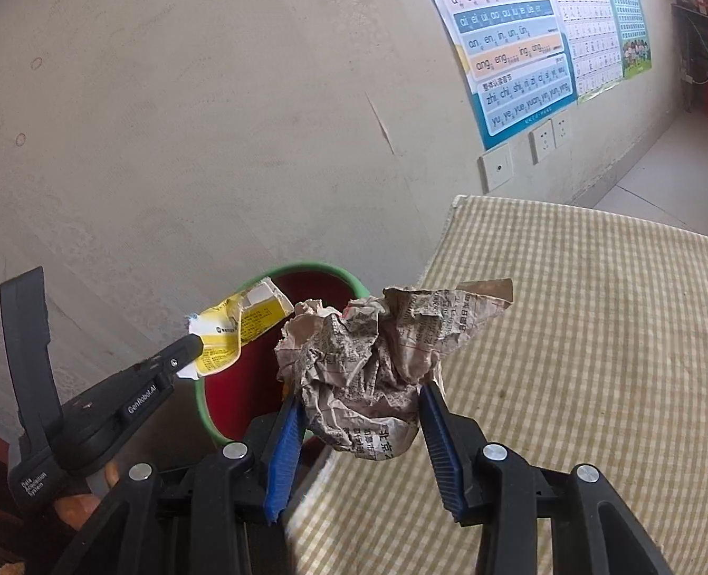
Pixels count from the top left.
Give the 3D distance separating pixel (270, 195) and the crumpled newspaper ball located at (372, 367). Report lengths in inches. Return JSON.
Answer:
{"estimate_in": 16.1}
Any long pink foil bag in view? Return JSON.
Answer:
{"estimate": false}
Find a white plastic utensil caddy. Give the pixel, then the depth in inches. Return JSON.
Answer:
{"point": null, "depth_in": null}
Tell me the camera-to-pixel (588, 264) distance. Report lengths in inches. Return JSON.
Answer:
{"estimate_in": 10.4}
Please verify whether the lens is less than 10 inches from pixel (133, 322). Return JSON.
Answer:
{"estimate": false}
